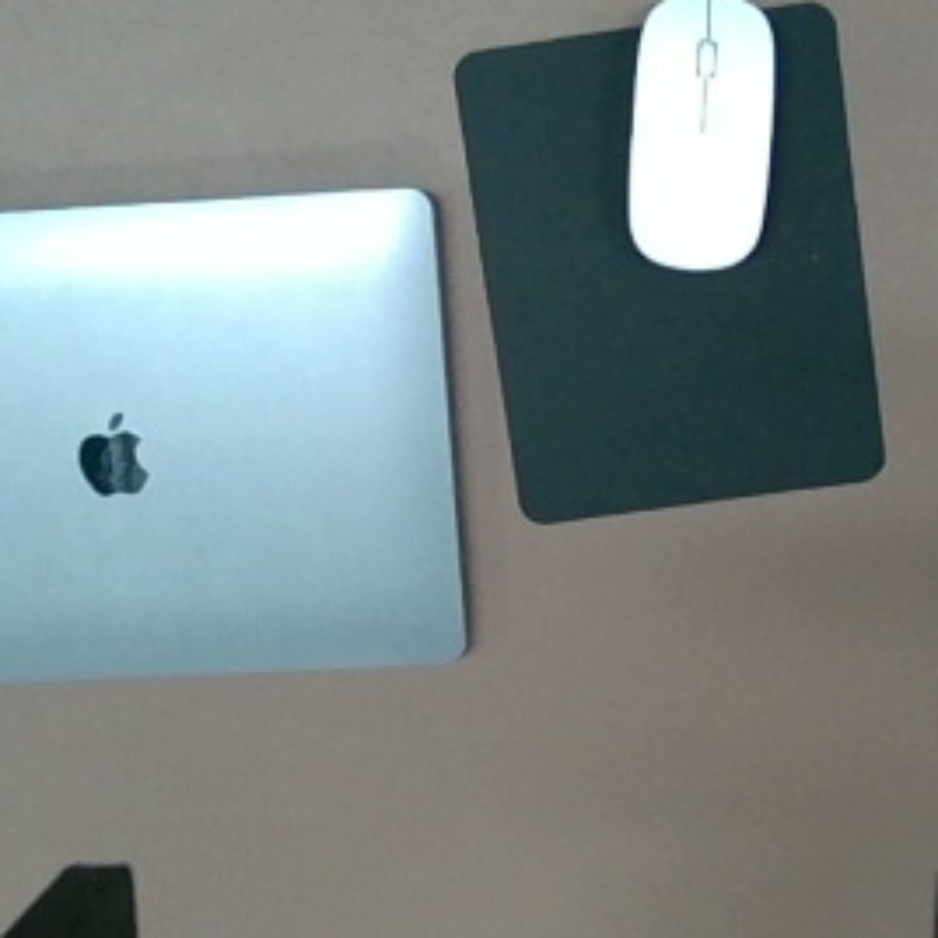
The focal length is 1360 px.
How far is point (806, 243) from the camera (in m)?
0.59
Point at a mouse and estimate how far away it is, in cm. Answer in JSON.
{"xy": [698, 183], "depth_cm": 55.9}
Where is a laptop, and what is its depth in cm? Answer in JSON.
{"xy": [138, 439], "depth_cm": 60.1}
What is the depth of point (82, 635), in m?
0.62
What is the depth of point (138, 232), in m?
0.59
